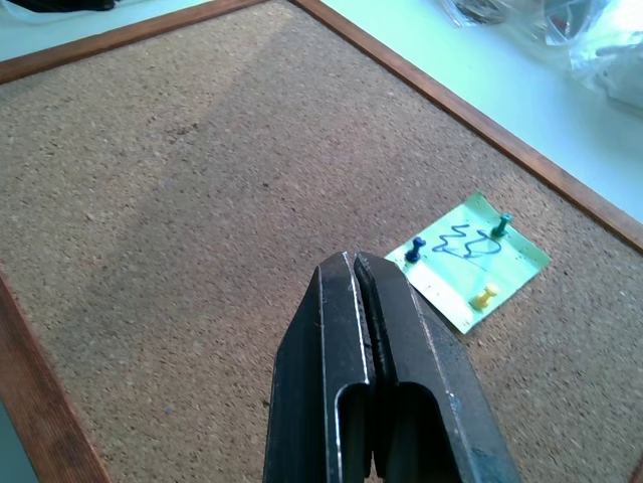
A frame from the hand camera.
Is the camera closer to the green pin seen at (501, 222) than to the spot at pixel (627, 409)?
No
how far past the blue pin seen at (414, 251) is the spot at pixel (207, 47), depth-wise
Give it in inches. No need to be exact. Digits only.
3
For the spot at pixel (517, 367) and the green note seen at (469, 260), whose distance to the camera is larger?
green note seen at (469, 260)
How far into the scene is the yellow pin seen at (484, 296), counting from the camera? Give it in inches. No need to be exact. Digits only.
8
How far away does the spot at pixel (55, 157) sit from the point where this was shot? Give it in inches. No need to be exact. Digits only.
8
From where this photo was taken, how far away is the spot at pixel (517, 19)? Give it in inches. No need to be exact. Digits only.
13
